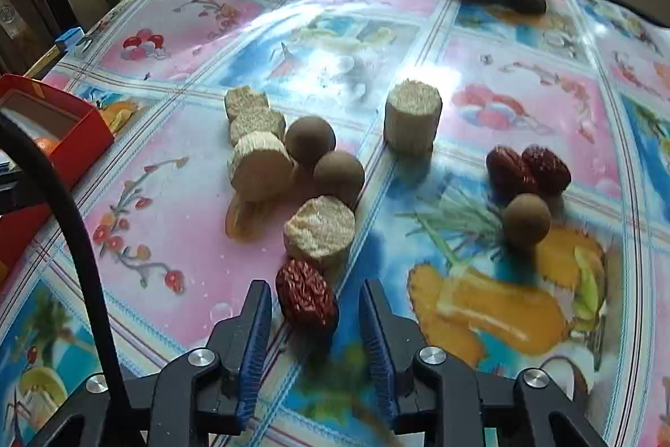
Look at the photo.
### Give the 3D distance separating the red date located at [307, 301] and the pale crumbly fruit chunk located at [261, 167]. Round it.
6 cm

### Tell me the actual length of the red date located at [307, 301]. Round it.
3 cm

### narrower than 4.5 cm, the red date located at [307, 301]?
yes

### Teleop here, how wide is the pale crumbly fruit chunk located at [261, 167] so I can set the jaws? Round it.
3 cm

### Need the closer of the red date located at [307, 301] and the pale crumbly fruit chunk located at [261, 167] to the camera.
the red date

